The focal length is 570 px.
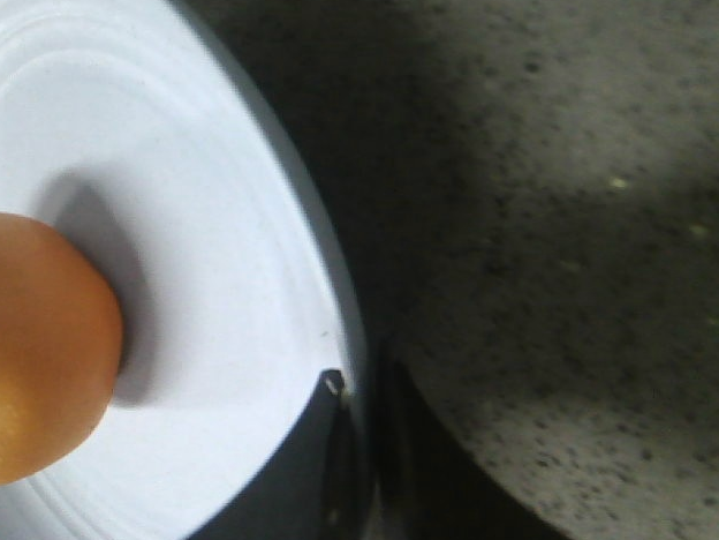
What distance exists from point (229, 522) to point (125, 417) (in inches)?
5.01

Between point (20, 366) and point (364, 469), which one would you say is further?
point (20, 366)

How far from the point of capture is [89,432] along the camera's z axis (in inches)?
6.37

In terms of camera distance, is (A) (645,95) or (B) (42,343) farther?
(B) (42,343)

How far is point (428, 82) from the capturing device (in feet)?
0.462

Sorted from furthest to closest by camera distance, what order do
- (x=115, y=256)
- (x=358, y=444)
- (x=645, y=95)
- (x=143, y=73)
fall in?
1. (x=115, y=256)
2. (x=143, y=73)
3. (x=645, y=95)
4. (x=358, y=444)

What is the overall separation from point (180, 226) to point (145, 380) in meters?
0.051

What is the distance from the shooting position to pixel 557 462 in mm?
145

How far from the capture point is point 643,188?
0.393 feet

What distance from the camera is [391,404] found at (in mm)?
96

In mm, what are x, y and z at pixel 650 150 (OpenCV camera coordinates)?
(60, -24, 117)

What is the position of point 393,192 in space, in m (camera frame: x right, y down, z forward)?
(0.009, -0.021, 0.152)

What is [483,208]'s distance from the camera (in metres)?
0.140

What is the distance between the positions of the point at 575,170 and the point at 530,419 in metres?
0.063

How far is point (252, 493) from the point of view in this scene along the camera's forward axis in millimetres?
73

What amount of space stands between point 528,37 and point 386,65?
0.119ft

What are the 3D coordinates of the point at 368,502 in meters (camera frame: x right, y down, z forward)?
(0.001, 0.040, 0.101)

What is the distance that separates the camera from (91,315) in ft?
0.513

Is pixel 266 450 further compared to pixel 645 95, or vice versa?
pixel 266 450

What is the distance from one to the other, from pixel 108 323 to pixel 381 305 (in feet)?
0.255

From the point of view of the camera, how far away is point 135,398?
0.175 meters

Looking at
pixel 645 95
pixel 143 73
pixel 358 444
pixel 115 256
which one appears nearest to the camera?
pixel 358 444

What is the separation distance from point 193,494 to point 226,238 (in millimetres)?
79
